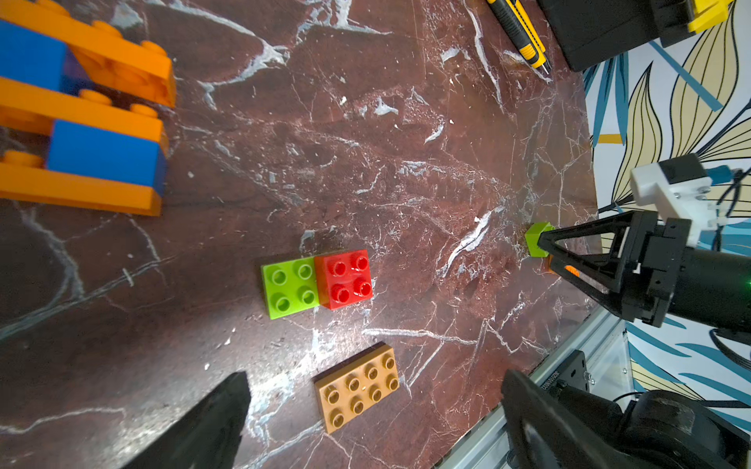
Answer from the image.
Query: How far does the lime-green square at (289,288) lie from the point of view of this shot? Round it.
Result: Roughly 17 cm.
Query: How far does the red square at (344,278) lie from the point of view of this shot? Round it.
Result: Roughly 17 cm.
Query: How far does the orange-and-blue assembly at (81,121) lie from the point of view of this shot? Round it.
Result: Roughly 10 cm.
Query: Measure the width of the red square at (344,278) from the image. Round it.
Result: Roughly 4 cm.
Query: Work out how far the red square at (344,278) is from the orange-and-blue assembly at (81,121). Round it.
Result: Roughly 14 cm.
